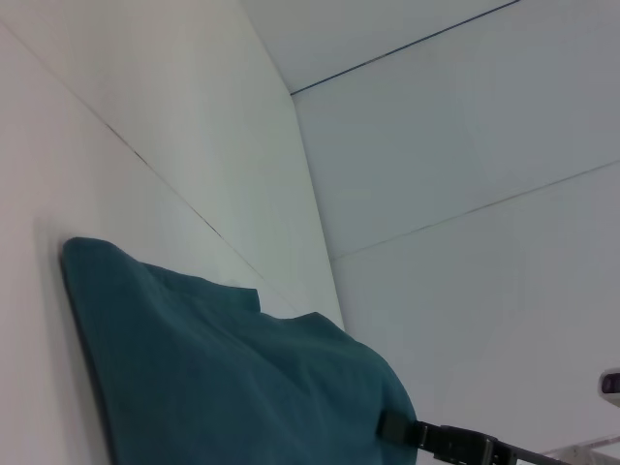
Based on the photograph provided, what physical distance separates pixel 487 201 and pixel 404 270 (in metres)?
0.178

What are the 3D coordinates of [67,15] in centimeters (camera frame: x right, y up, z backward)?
(-15.7, 14.7, -39.6)

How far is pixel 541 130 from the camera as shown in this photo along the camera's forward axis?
3.278ft

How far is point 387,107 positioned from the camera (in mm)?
1109

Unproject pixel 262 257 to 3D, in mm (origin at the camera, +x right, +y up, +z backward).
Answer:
(-44, -22, -629)

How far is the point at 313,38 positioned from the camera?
3.559 ft

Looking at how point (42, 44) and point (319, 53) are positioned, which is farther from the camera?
point (319, 53)

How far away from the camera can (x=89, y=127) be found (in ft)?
1.222

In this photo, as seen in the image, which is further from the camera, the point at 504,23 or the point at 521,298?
the point at 504,23

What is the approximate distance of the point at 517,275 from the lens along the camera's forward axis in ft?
2.954

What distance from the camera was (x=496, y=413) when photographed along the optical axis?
2.653 ft

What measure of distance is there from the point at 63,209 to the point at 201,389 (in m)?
0.120

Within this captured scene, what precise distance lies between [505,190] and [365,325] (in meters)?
0.318

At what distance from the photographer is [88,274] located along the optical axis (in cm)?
29.9

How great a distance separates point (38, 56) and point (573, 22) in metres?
1.004

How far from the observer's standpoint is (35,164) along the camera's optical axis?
305mm

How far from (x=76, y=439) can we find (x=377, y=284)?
73.2 cm

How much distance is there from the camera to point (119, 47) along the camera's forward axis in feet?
1.507

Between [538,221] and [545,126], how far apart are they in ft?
0.589

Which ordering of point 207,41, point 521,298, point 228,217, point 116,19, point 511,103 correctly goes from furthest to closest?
point 511,103 → point 521,298 → point 207,41 → point 228,217 → point 116,19

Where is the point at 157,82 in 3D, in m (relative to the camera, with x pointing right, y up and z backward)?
(-0.126, 0.133, -0.512)

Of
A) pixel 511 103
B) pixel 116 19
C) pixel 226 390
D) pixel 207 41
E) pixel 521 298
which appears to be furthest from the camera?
pixel 511 103

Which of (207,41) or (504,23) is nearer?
(207,41)
